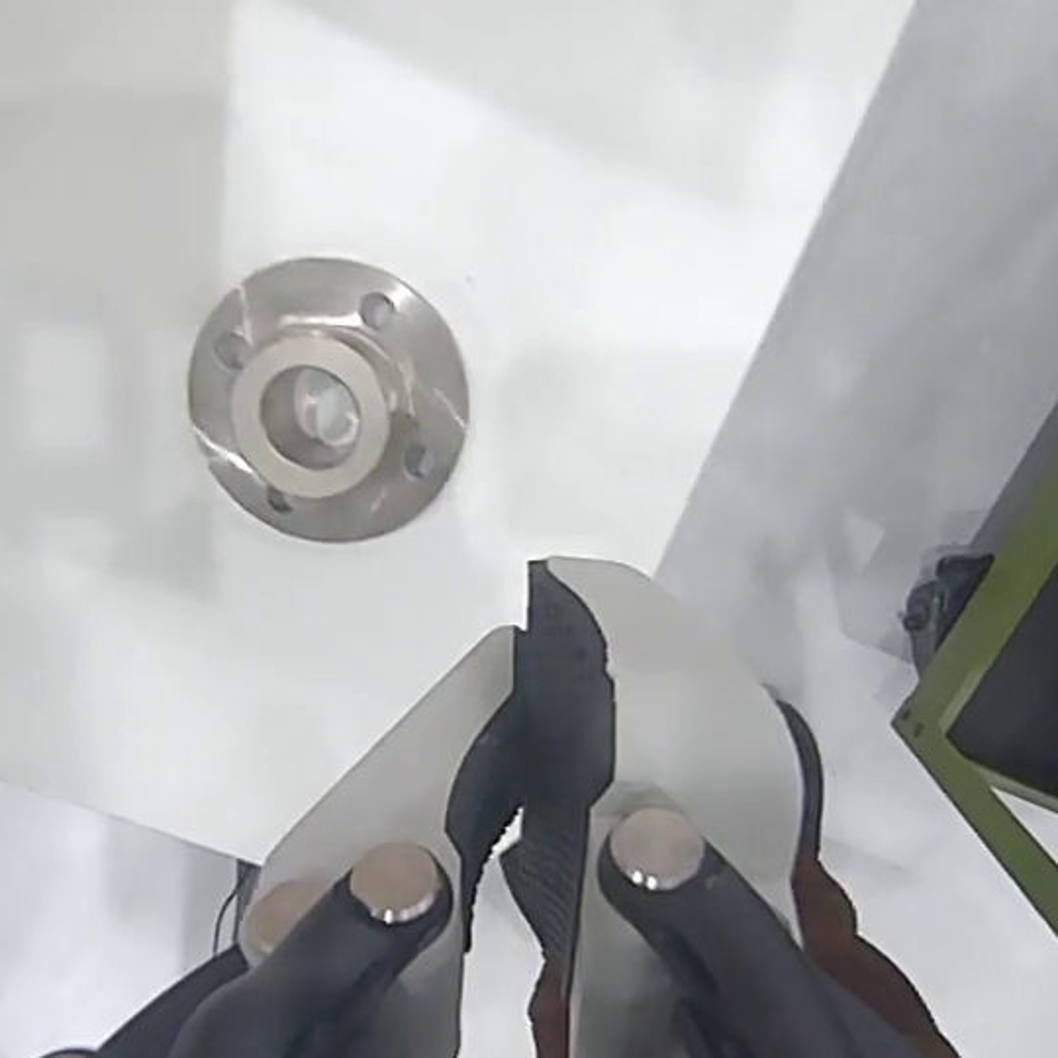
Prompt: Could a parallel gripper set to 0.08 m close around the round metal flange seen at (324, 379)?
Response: Yep.

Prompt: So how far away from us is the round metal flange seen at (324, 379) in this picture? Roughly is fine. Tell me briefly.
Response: Roughly 0.18 m.

